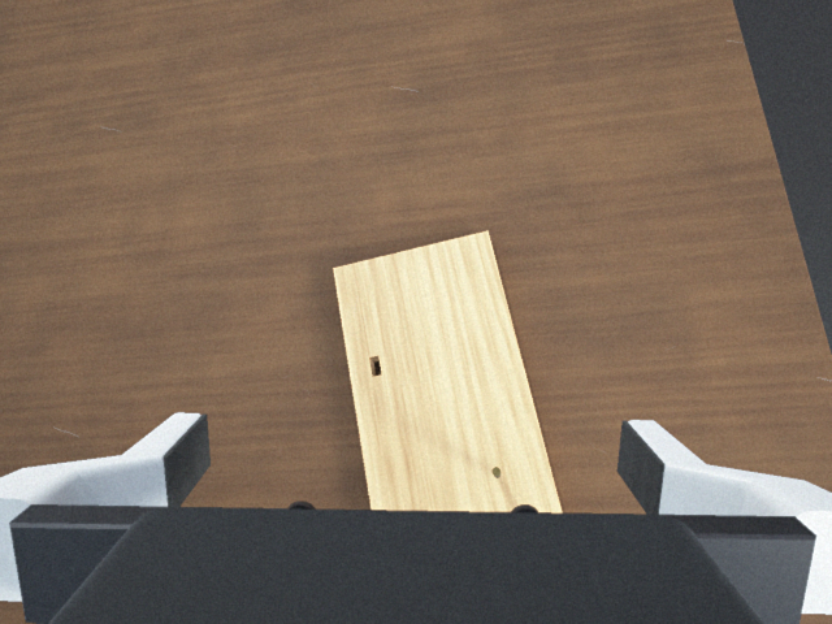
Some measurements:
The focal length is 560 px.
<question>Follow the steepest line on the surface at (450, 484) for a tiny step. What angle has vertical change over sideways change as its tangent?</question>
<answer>~0 deg</answer>
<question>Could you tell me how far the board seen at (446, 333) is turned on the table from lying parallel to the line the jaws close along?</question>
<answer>~78 deg</answer>
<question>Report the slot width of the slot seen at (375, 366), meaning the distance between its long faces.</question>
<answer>~0.6cm</answer>
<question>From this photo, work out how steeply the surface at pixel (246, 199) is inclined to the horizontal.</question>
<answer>~0 deg</answer>
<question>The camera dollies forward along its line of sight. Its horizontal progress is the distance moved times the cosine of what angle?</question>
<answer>~71 deg</answer>
